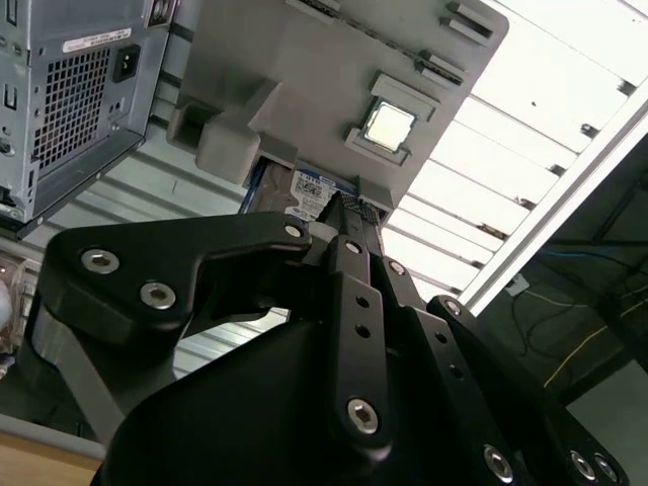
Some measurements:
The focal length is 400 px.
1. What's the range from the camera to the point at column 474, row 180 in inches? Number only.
14.8
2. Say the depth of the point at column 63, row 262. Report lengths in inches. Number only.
2.7
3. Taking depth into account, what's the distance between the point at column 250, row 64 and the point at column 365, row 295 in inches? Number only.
11.1
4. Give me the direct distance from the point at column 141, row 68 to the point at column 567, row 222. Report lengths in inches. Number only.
52.9
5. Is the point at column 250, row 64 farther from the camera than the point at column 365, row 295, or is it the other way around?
point at column 250, row 64
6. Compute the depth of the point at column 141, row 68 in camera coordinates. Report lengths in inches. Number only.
12.6
